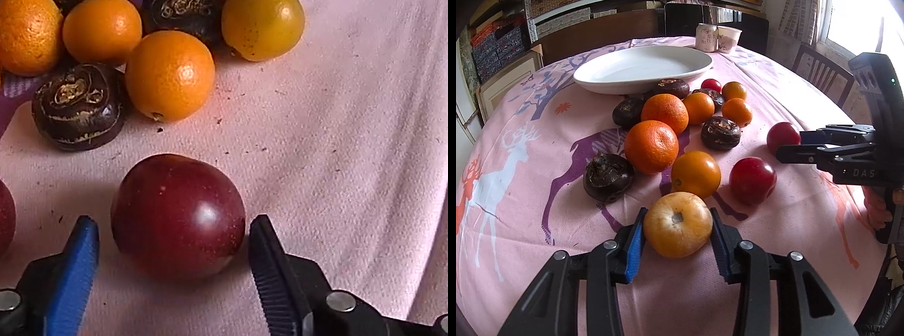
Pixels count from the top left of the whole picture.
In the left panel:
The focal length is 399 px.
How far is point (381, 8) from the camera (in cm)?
18.6
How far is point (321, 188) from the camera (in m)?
0.132
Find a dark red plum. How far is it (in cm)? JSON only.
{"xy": [177, 215], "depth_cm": 10.4}
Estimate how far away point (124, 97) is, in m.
0.169
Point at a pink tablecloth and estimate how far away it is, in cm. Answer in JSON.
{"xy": [431, 105], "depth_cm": 14.1}
